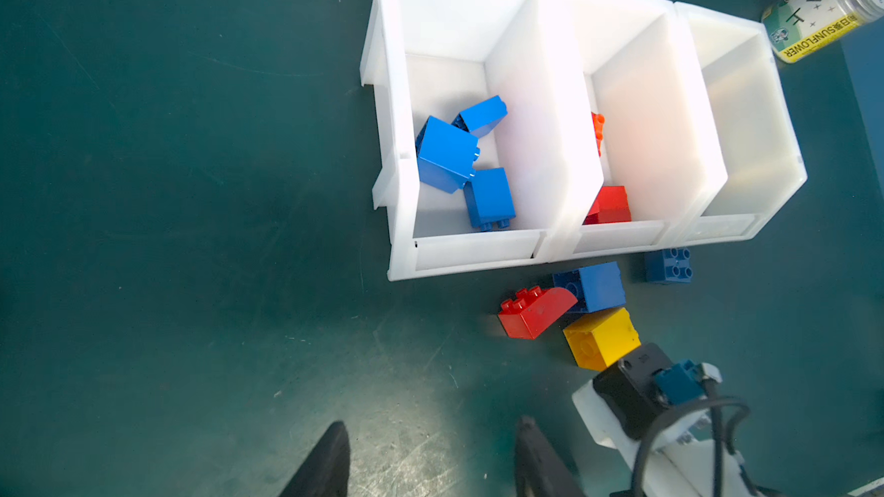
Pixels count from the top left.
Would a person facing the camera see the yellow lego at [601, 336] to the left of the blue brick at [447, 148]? Yes.
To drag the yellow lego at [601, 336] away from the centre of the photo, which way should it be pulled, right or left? Right.
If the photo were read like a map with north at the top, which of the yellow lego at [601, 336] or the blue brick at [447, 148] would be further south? The yellow lego.
